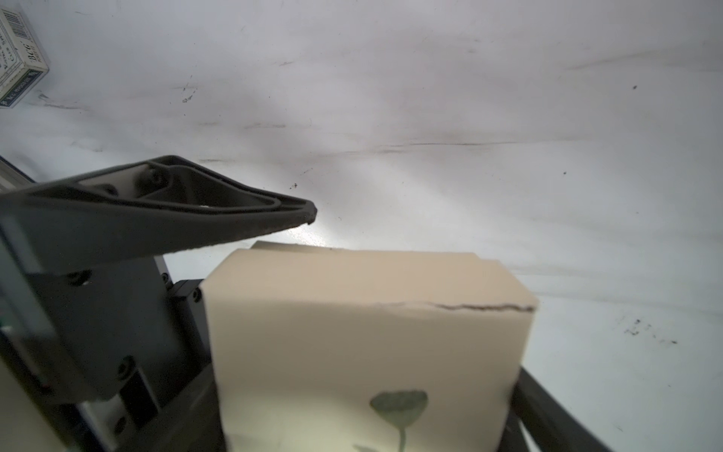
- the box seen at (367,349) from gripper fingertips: 0.032 metres.
